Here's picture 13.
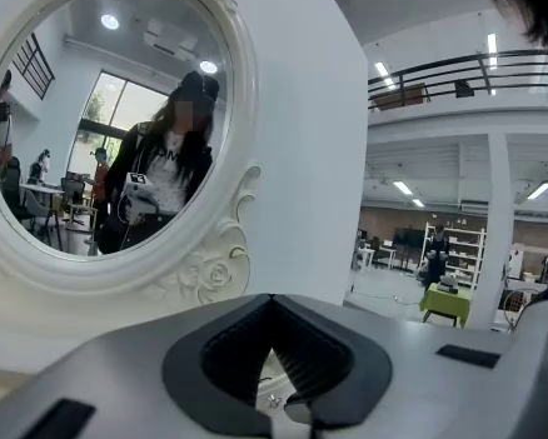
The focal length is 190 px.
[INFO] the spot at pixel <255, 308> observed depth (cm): 9.2
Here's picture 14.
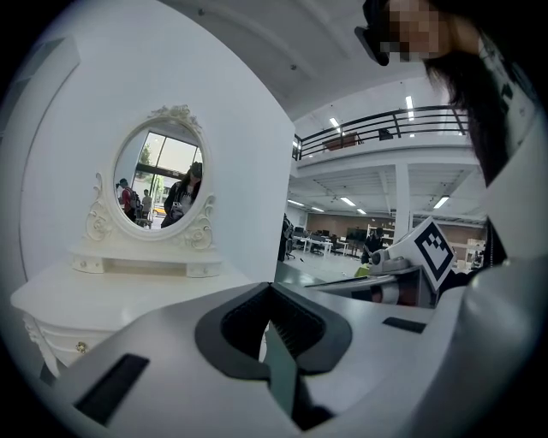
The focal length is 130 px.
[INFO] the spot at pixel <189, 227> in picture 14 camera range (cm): 52.8
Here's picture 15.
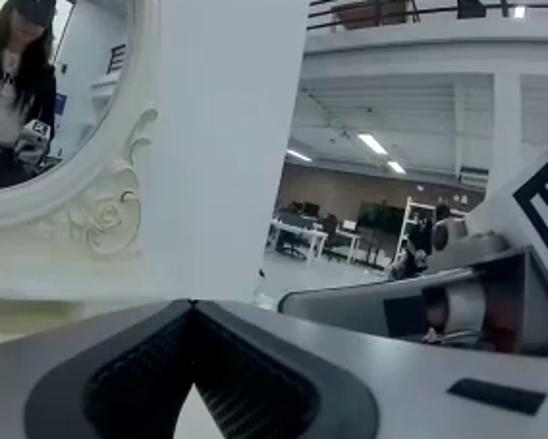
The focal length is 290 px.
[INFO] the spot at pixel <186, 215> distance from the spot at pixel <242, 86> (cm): 33.3
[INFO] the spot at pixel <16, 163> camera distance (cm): 31.2
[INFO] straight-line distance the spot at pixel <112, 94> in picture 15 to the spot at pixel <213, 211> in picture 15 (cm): 34.5
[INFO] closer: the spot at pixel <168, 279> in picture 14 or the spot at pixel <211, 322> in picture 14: spot at pixel <211, 322> in picture 14
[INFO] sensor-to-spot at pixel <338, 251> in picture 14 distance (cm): 458.7
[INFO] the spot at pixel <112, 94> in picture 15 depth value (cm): 40.5
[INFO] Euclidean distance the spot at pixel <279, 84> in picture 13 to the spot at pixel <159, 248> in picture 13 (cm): 43.0
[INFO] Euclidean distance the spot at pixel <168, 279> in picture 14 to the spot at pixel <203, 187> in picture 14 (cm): 43.9
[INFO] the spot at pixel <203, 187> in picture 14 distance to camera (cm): 55.9
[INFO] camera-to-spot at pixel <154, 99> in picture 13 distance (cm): 25.1
